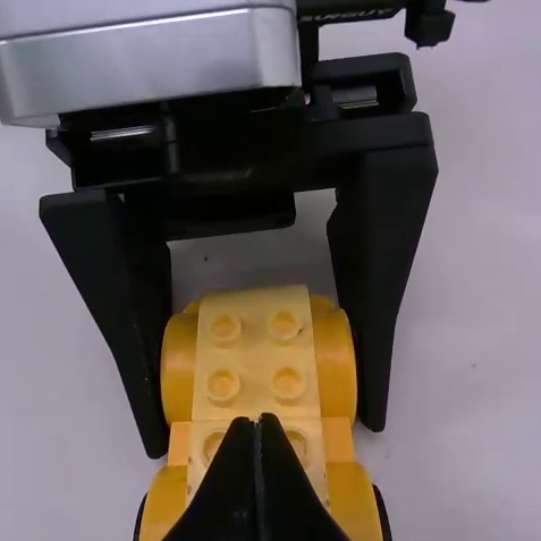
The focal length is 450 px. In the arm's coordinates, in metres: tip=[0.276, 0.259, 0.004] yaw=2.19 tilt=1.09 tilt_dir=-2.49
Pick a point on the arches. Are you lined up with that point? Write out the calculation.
Arches: pixel (179, 368)
Where the gripper would land if it went straight down: (264, 485)
Gap right in the picture ~ -0.019 m
Gap up in the picture ~ 0.021 m
Picture right, in the arm's axes = (cos(yaw), sin(yaw)) = (cos(2.19), sin(2.19)) = (-0.580, 0.814)
Picture up, in the arm's axes = (-sin(yaw), cos(yaw)) = (-0.814, -0.580)
Move = gap right * picture right + gap up * picture up = -0.019 * (-0.580, 0.814) + 0.021 * (-0.814, -0.580) = (-0.006, -0.028) m
New position = tip + move = (0.276, 0.259) + (-0.006, -0.028) = (0.270, 0.231) m
Distance to move = sqrt((-0.006)**2 + (-0.028)**2) = 0.029 m
Lined up (within 0.02 m)? 0.029 >= 0.02, so no
